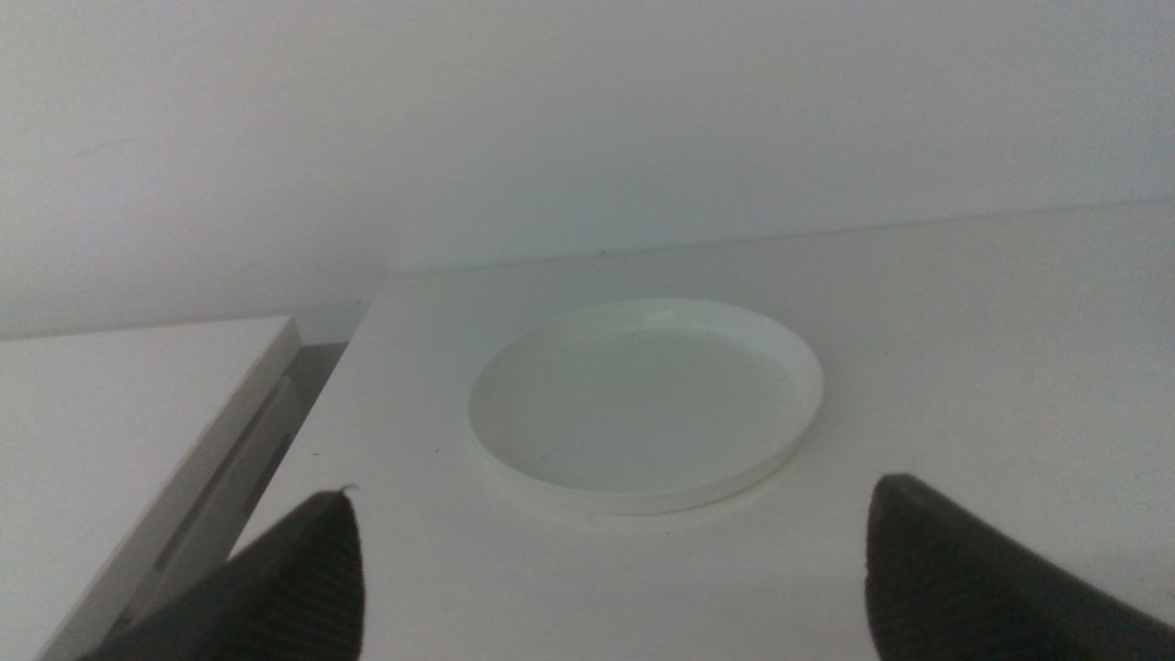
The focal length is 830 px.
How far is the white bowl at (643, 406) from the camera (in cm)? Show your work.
Real size ≈ 17.9 cm
Edges: (470, 406), (817, 406)
Apparent size = 817 − 470 = 347 px
Distance = focal length × real size / apparent size = 830 × 17.9 / 347 = 42.8 cm
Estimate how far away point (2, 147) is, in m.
0.598
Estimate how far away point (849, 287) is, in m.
0.538
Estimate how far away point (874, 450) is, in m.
0.395
